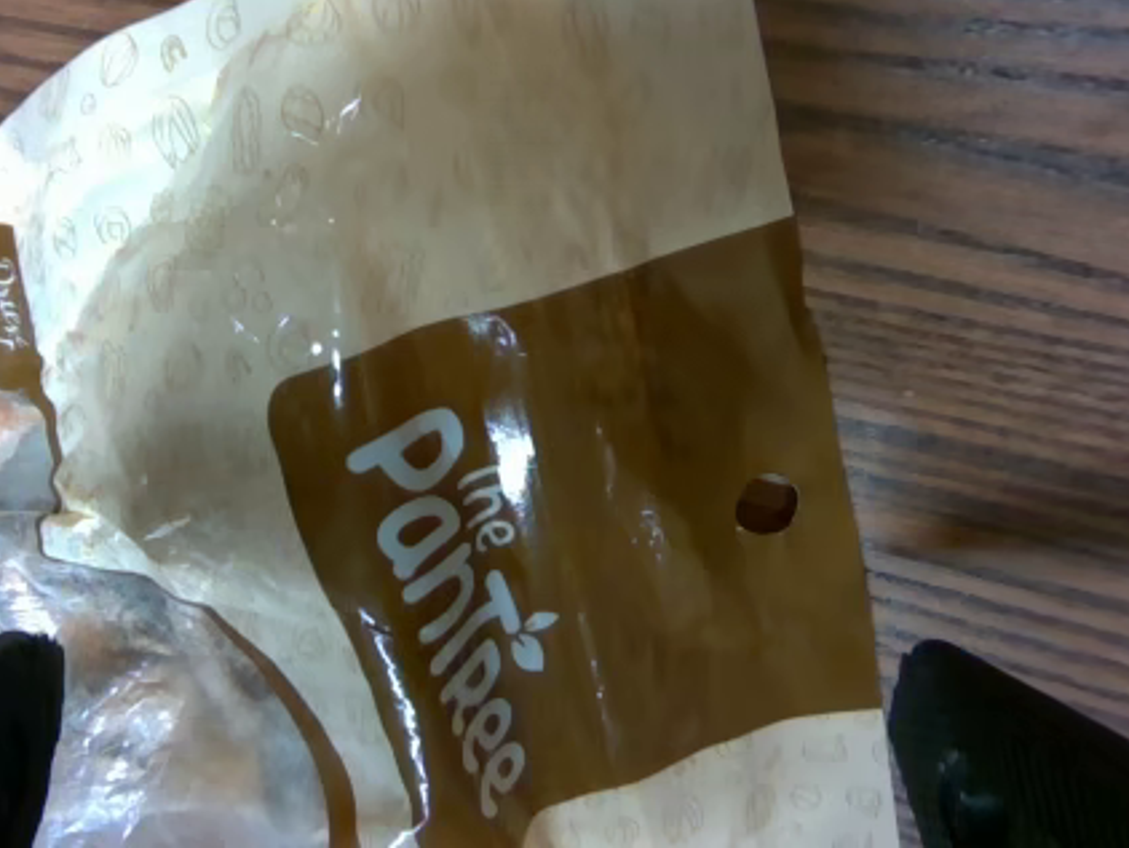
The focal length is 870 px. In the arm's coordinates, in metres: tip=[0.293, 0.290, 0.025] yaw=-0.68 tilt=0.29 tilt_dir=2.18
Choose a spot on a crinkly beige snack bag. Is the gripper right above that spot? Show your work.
Crinkly beige snack bag: pixel (295, 391)
Going straight down, the gripper lands at: (497, 640)
Offset right in the image ~ -0.021 m
Offset up in the image ~ 0.031 m
Image right, in the arm's axes = (cos(yaw), sin(yaw)) = (cos(-0.68), sin(-0.68)) = (0.778, -0.629)
Image up, in the arm's axes = (-sin(yaw), cos(yaw)) = (0.629, 0.778)
Move = offset right * image right + offset up * image up = -0.021 * (0.778, -0.629) + 0.031 * (0.629, 0.778) = (0.003, 0.037) m
New position = tip + move = (0.293, 0.290) + (0.003, 0.037) = (0.296, 0.327) m
Length of the move = sqrt(0.003**2 + 0.037**2) = 0.037 m
Lined up (within 0.02 m)? 0.037 >= 0.02, so no
